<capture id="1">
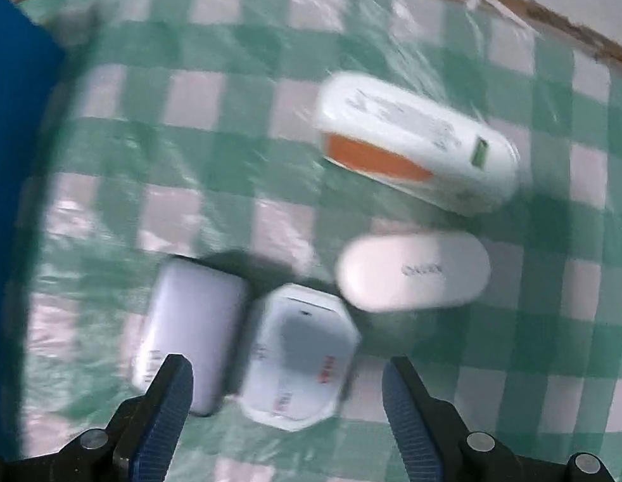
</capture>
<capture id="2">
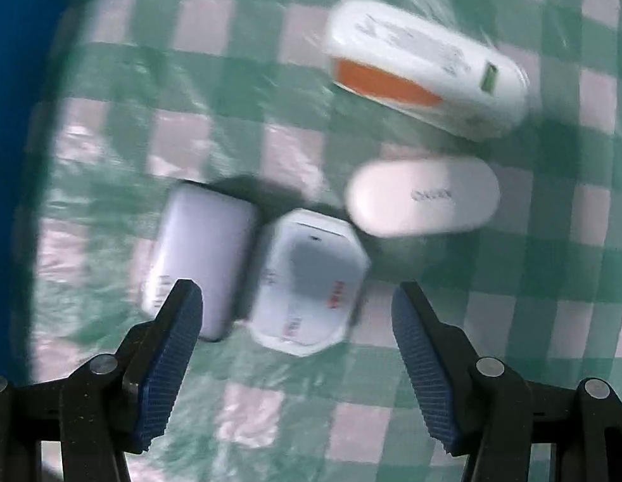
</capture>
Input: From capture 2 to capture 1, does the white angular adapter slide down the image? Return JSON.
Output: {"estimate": "yes"}
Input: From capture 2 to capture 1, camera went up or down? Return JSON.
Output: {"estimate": "up"}
